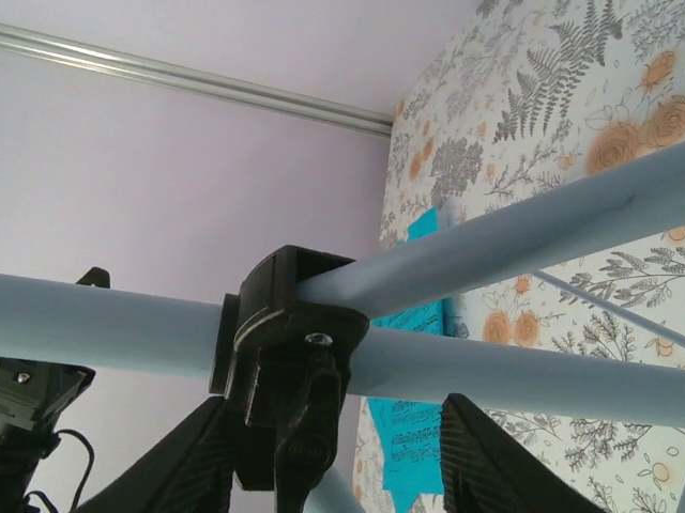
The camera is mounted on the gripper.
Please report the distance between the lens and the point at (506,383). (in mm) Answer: The depth is 130 mm.
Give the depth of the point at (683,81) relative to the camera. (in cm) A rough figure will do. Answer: Approximately 27 cm.
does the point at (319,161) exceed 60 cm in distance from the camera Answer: yes
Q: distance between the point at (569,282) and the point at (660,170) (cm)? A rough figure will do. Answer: That's roughly 28 cm.
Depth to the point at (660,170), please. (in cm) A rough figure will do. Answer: The depth is 8 cm.
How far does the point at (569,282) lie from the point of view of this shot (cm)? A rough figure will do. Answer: 33 cm from the camera.
